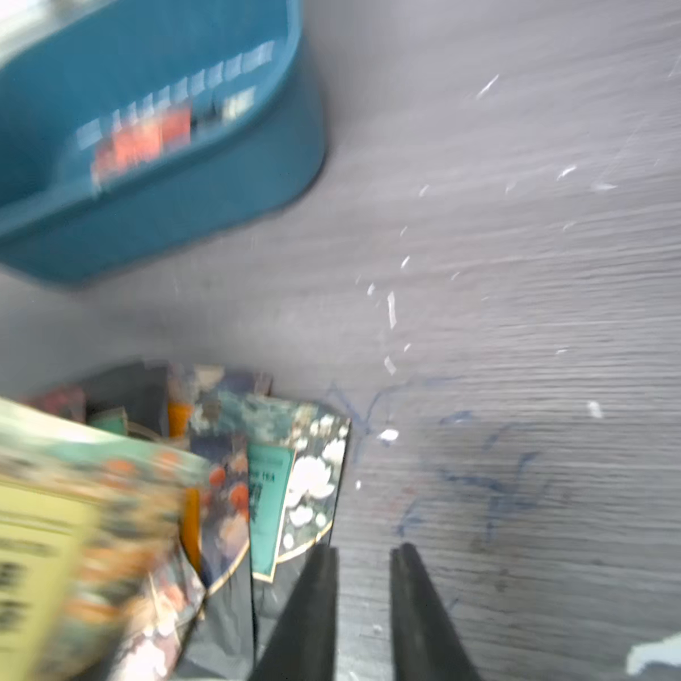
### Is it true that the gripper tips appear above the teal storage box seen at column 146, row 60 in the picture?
No.

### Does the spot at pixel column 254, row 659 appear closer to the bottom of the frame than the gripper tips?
Yes.

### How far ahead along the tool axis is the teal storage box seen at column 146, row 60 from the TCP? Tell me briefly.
About 10.2 inches.

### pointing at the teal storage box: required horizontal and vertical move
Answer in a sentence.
That's 6.4 inches left and 5.3 inches up.

